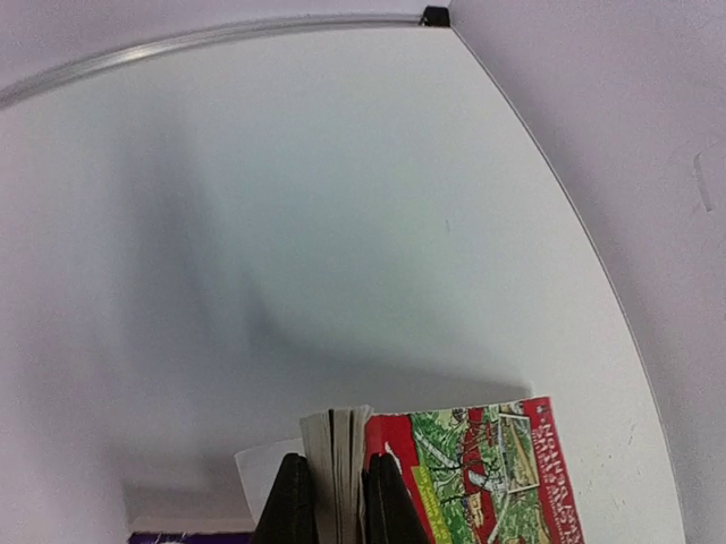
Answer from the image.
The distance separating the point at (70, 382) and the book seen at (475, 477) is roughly 20.9 cm.
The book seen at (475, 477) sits 16.7 cm from the camera.
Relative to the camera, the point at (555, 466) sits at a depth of 19.0 cm.
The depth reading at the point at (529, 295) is 25.8 cm.
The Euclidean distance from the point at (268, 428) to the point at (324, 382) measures 3.8 cm.
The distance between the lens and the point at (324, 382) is 19.9 cm.
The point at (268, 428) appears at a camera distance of 18.2 cm.
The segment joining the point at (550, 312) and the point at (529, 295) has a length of 2.3 cm.
